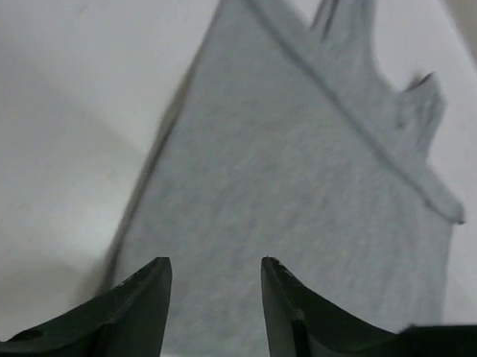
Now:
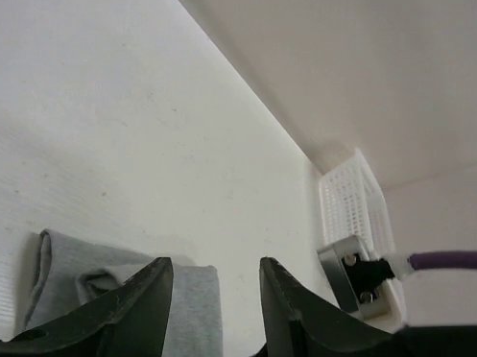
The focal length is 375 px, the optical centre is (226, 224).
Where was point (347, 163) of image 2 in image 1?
out of view
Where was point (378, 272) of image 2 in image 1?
moved
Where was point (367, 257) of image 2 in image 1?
moved
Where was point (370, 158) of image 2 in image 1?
out of view
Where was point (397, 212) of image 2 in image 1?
out of view
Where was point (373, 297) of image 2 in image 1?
moved
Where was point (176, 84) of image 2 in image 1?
[394, 67]
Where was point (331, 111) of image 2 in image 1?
out of view
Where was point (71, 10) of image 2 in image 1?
out of view
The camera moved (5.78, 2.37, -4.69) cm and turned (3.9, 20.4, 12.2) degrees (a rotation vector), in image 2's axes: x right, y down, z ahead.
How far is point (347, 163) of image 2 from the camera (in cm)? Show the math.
Same point in image 1: out of view, so can't triangulate
Estimated depth ~ 82.5 cm
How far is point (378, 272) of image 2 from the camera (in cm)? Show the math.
Same point in image 1: it moved, so can't triangulate
Estimated depth ~ 17.7 cm
